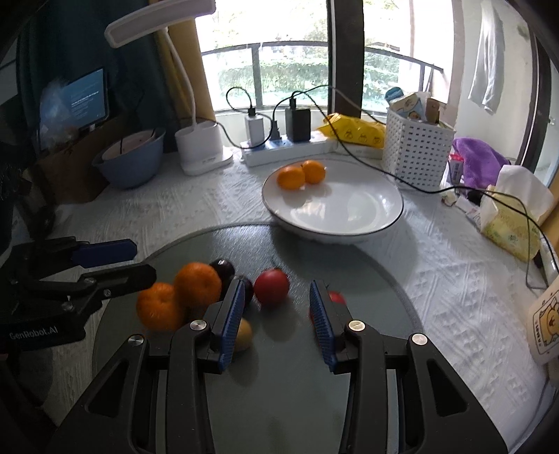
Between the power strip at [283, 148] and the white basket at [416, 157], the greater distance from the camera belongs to the power strip.
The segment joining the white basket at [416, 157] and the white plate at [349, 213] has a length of 14.5 centimetres.
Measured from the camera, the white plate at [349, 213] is 25.3 centimetres away.
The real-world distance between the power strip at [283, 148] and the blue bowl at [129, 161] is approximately 27.9 centimetres.
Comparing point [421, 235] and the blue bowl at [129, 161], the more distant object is the blue bowl at [129, 161].
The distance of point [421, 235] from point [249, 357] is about 23.4 centimetres.
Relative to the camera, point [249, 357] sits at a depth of 14.4 centimetres.
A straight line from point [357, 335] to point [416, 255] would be 18.3 centimetres long.
